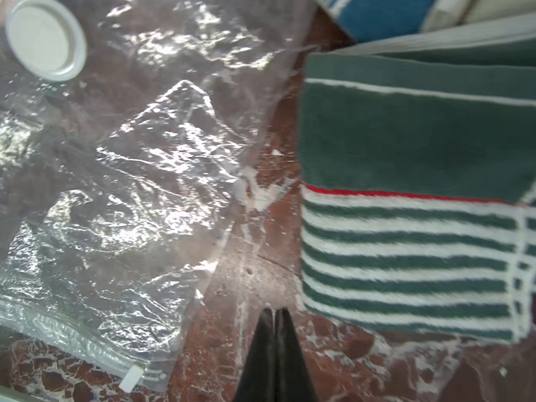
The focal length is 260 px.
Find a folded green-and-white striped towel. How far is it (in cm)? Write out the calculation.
Position in the image: (414, 217)
Endpoints: (472, 24), (486, 340)
Size in the image = √((486 − 472)² + (340 − 24)²) = 316 px
Real size ≈ 20.7 cm
Distance = focal length × real size ÷ size in the image = 260 × 20.7 ÷ 316 = 17.0 cm
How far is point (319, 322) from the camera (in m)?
0.240
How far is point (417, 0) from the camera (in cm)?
17.5
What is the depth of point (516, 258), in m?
0.188
